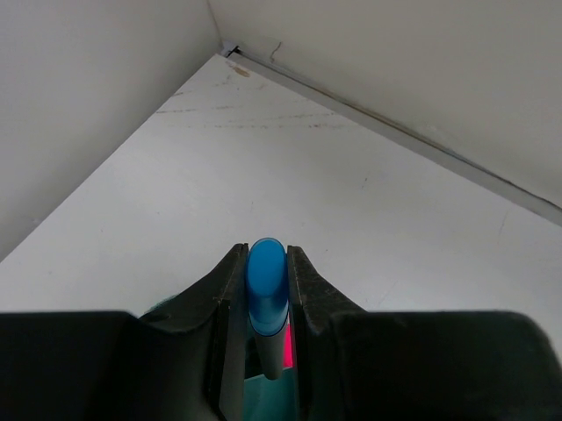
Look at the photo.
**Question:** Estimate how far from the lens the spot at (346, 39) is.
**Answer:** About 380 millimetres.

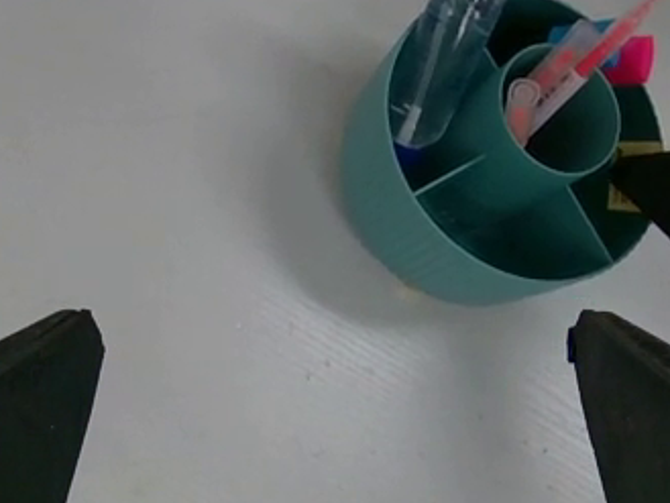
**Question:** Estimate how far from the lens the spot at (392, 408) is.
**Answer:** About 416 millimetres.

